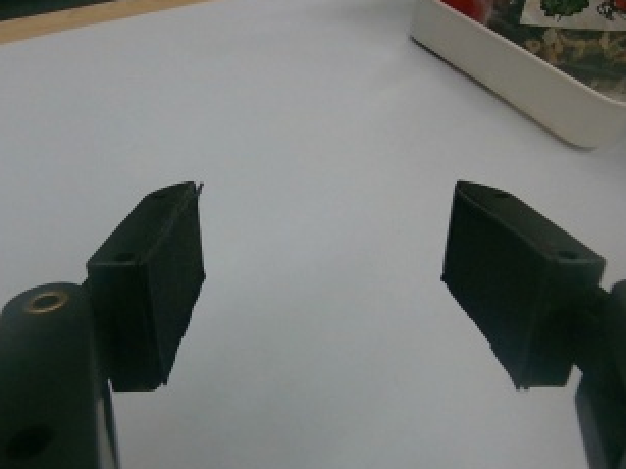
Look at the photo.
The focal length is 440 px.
Distance of the tray at (541, 94) from camera < 20 cm? (Y/N)
N

Distance of pixel (363, 86) from camera < 29 cm? (Y/N)
N

Distance of pixel (121, 264) from camera < 4 cm? (Y/N)
N

Distance of pixel (158, 245) from camera < 20 cm? (Y/N)
Y

